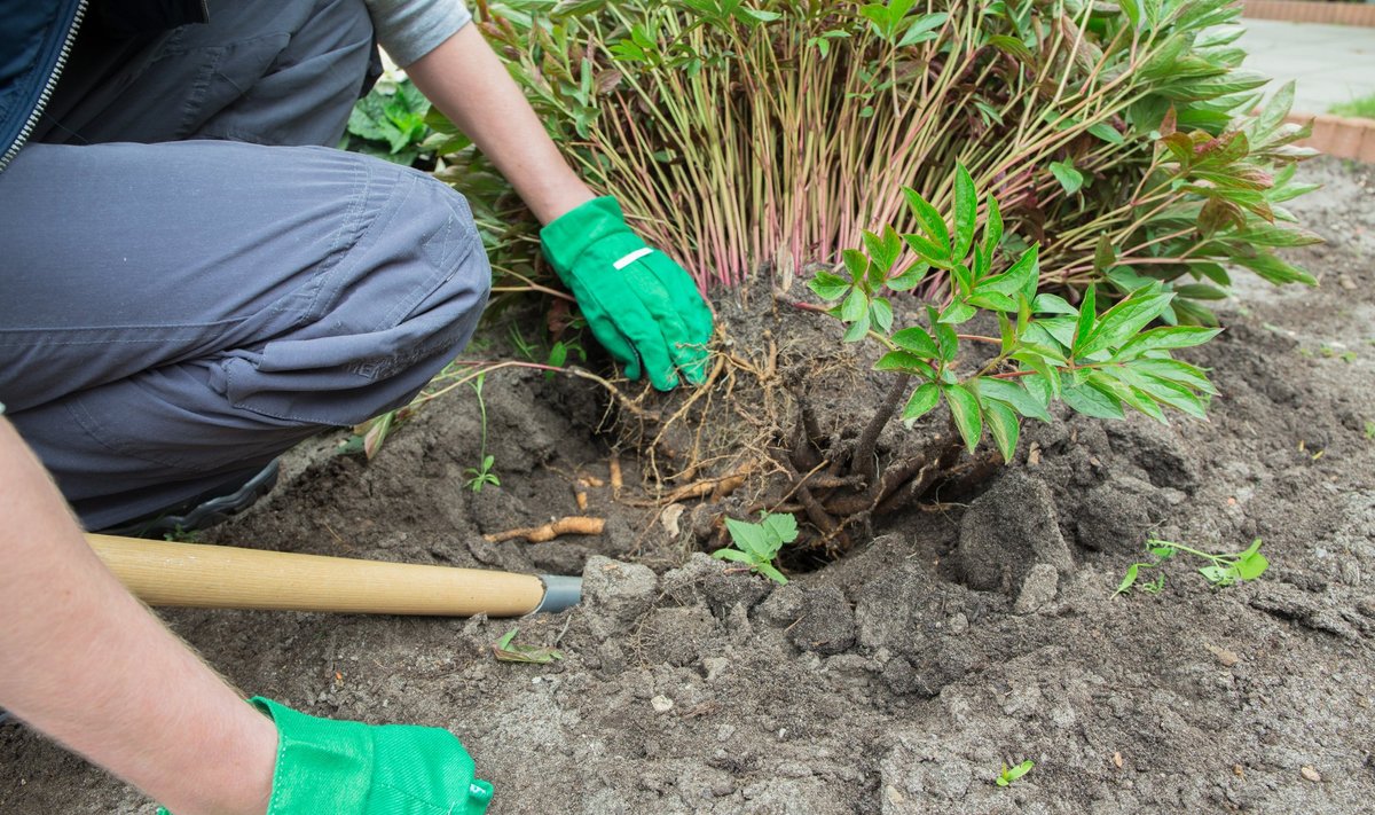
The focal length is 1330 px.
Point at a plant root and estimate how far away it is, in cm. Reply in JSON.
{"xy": [551, 530], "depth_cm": 111.3}
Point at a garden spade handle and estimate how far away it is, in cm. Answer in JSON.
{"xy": [322, 580], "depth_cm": 88.9}
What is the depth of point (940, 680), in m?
0.889
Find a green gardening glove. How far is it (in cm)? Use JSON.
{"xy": [630, 294], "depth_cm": 117.8}
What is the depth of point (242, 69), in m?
0.985
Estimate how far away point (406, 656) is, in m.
0.956
